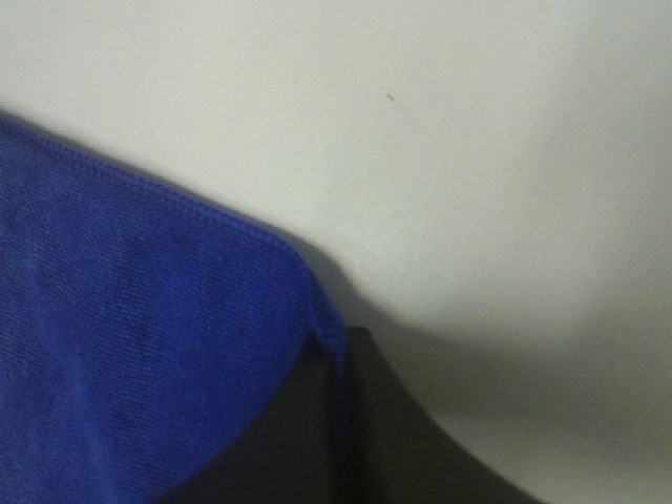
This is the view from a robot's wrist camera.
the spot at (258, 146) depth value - 0.125 meters
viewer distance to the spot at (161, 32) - 0.131 meters
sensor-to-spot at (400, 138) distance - 0.114 meters
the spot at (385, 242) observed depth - 0.117 meters
